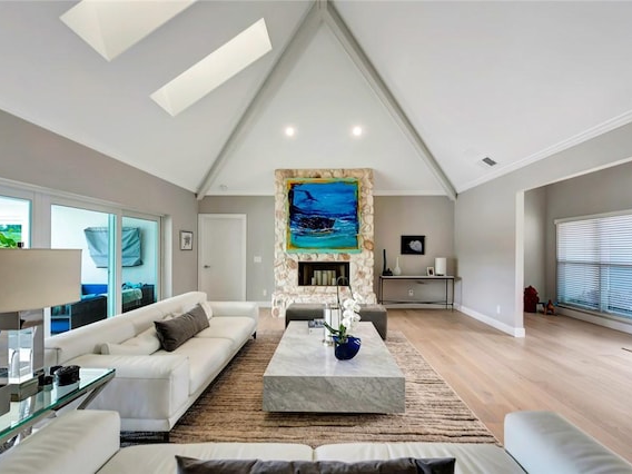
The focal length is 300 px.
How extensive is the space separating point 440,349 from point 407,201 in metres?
3.72

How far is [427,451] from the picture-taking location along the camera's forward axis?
132cm

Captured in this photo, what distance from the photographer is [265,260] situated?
686 centimetres

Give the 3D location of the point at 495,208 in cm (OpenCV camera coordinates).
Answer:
(310, -49, 522)

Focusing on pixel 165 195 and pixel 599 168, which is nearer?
pixel 599 168

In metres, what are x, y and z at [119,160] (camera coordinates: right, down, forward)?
(-2.57, -1.00, 4.00)

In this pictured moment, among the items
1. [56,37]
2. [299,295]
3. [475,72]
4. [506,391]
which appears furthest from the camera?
[299,295]

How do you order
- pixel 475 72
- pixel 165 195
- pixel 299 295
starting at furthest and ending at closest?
pixel 299 295, pixel 165 195, pixel 475 72

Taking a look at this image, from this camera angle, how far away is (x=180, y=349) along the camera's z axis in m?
2.85

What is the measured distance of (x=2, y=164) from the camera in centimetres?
253

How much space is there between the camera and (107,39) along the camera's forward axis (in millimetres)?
2698

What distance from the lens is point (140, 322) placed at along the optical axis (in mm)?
2960

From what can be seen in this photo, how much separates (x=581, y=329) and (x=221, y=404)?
576cm

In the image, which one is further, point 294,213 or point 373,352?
point 294,213

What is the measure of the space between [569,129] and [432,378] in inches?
124

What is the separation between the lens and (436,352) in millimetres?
3921

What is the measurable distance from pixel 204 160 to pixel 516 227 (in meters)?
5.37

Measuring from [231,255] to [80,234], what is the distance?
3.44 meters

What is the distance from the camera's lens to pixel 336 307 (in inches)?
133

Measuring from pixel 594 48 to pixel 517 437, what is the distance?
3.14 meters

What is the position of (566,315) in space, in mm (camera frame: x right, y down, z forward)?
(5049, 1579, 6095)

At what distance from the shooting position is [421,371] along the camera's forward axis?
10.9ft

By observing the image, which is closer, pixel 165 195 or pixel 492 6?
pixel 492 6
